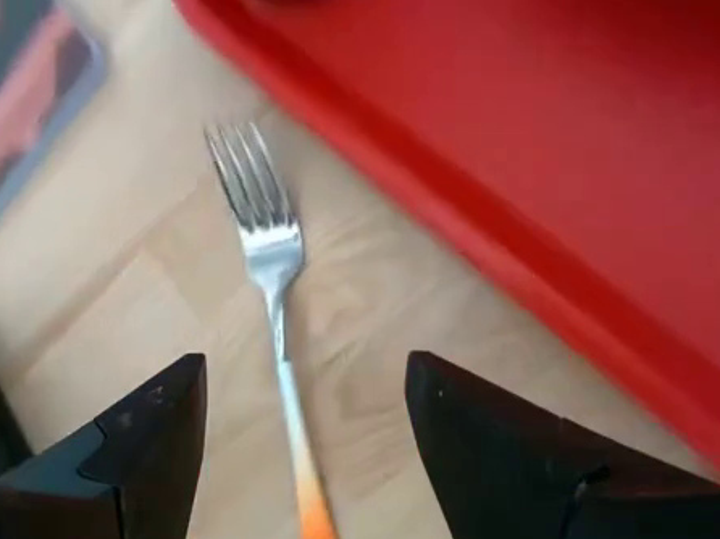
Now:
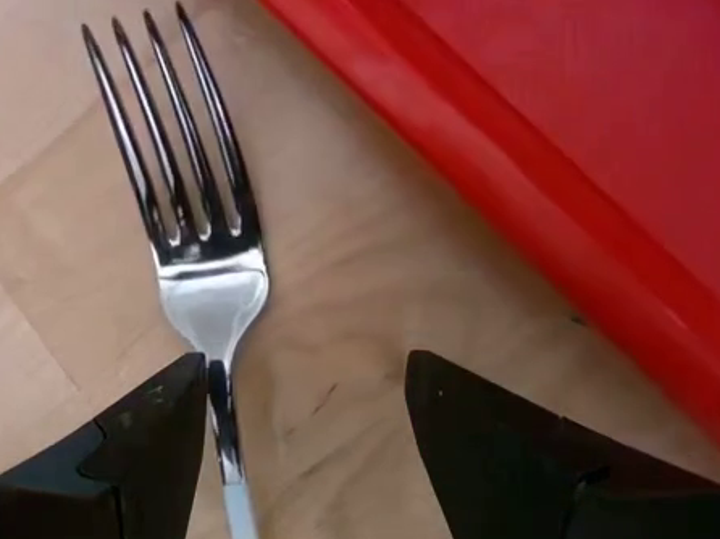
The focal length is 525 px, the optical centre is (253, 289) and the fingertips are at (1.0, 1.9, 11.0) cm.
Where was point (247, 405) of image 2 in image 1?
[291, 323]
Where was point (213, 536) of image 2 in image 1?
[272, 411]
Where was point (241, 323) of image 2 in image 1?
[288, 273]
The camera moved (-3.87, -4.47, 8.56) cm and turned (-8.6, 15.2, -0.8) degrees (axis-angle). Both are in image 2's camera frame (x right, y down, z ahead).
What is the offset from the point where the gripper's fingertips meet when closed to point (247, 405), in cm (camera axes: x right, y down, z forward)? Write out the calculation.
Same point in image 1: (291, 323)
Lens distortion: small
With the camera's turn undone = (291, 323) rotated by (8.6, -15.2, 0.8) degrees = (150, 243)
Shift in y = 243 - 405 = -162 px
Pixels from centre = 243 - 289 = -46 px
Depth = (focal length · move down - pixels from centre · move ahead) / shift = (525 · (-4.47) - (-46) · 8.56) / (-162) = (-2346.75 - (-393.76)) / (-162) = -1952.99 / (-162) = 12.1 cm
Right of the camera = (x - centre x) · depth / focal length = (247 - 253) · 12.1 / 525 = -0.1 cm
Down from the camera = (y - centre y) · depth / focal length = (405 - 289) · 12.1 / 525 = 2.7 cm
From the fingertips = (right, down, depth) - fingertips = (-0.1, 2.7, 12.1) - (1.0, 1.9, 11.0) = (-1.1, 0.8, 1.1) cm
If I closed now, would that point be between the fingertips? maybe
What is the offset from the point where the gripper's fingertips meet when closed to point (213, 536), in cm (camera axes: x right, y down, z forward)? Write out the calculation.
Same point in image 1: (272, 411)
Lens distortion: small
With the camera's turn undone = (272, 411) rotated by (8.6, -15.2, 0.8) degrees = (130, 331)
Shift in y = 331 - 536 = -205 px
Pixels from centre = 331 - 289 = 42 px
Depth = (focal length · move down - pixels from centre · move ahead) / shift = (525 · (-4.47) - 42 · 8.56) / (-205) = (-2346.75 - 359.52) / (-205) = -2706.27 / (-205) = 13.2 cm
Right of the camera = (x - centre x) · depth / focal length = (213 - 253) · 13.2 / 525 = -1.0 cm
Down from the camera = (y - centre y) · depth / focal length = (536 - 289) · 13.2 / 525 = 6.2 cm
From the fingertips = (right, down, depth) - fingertips = (-1.0, 6.2, 13.2) - (1.0, 1.9, 11.0) = (-2.0, 4.3, 2.2) cm
If I closed now, would that point be between the fingertips? no
